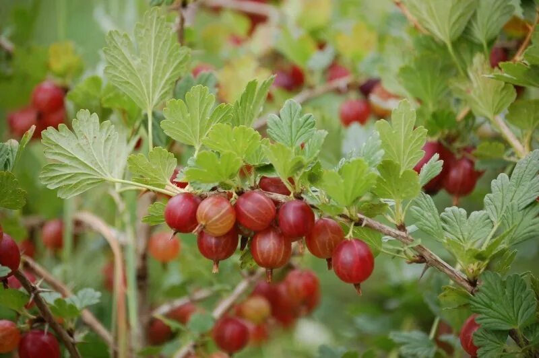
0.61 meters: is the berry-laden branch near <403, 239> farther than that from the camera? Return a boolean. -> false
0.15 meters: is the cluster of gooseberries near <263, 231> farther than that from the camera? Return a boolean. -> true
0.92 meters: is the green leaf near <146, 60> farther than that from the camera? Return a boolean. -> false
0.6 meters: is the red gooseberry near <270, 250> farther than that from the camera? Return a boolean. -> false
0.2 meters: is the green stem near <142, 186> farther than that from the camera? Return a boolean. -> true
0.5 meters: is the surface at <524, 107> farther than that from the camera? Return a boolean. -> false
